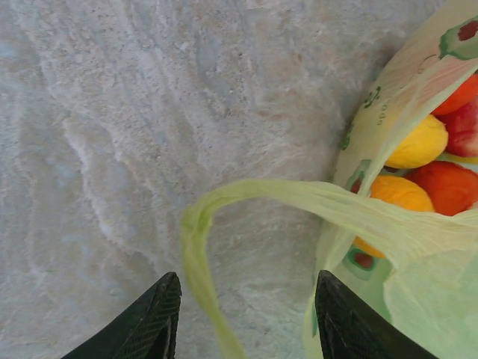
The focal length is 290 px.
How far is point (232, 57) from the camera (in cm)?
19.0
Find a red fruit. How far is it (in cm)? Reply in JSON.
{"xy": [460, 123], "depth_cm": 27.0}
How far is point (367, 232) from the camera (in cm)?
15.0
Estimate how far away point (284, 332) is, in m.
0.256
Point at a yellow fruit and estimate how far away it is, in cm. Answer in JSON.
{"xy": [426, 143], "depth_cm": 24.5}
